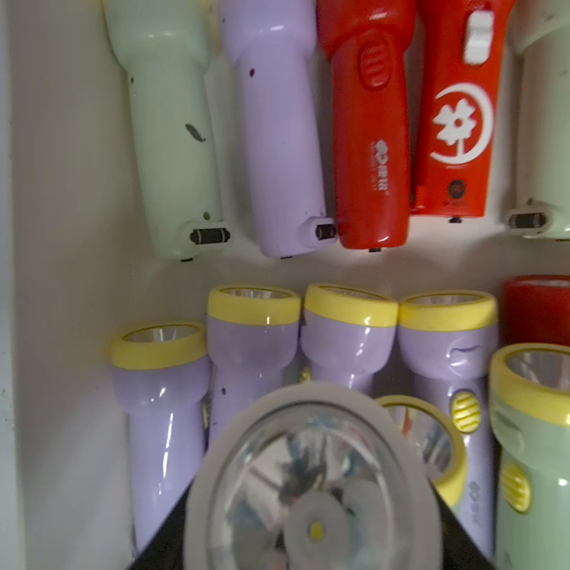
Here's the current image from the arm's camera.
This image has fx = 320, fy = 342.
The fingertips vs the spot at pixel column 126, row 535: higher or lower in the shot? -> Higher.
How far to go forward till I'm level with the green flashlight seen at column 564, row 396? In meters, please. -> Roughly 0.017 m.
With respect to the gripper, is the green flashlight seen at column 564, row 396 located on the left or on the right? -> Right.
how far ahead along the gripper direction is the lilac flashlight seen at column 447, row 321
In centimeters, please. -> Roughly 5.2 cm.
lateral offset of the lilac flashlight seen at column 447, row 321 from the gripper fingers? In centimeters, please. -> Right: 6.0 cm.
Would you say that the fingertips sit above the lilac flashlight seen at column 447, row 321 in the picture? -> No.
